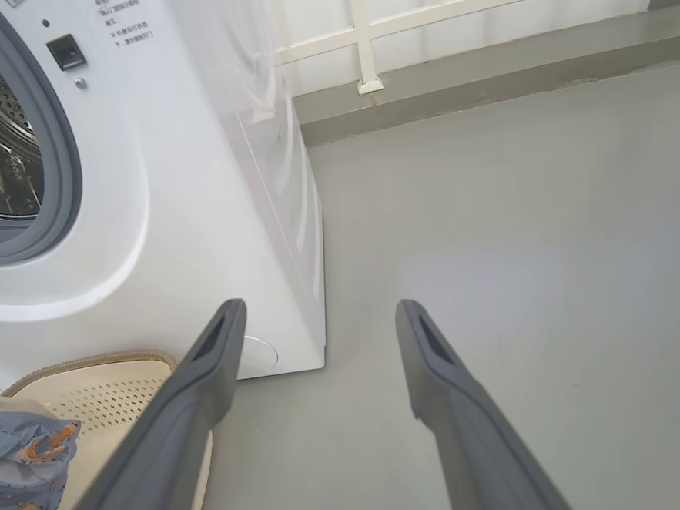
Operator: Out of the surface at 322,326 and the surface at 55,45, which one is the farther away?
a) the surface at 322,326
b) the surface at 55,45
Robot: a
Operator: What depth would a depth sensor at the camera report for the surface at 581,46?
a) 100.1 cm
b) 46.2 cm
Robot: a
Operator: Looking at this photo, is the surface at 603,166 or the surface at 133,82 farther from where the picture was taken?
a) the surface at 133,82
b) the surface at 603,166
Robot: b
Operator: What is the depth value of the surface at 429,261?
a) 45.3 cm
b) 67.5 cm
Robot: b
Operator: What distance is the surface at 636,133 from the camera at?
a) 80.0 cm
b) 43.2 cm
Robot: a
